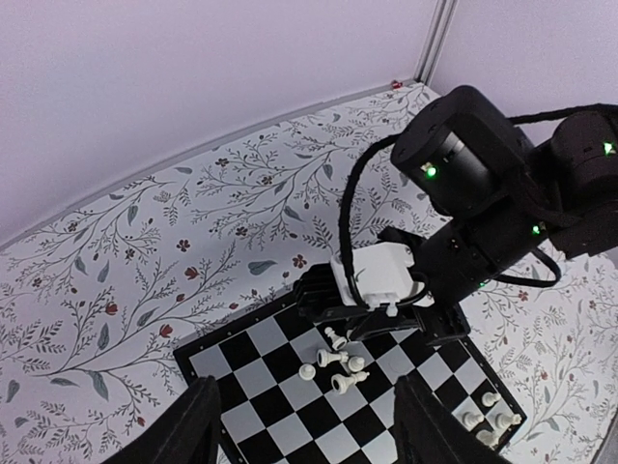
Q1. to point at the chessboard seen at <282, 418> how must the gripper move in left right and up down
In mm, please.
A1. Left 23 millimetres and down 188 millimetres.

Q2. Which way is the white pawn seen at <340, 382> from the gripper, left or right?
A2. Right.

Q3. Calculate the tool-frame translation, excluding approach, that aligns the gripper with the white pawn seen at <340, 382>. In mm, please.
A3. Right 30 millimetres and down 160 millimetres.

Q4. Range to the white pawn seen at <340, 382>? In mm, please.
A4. 278 millimetres.

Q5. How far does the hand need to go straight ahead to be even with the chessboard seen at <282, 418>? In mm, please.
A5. 106 millimetres.

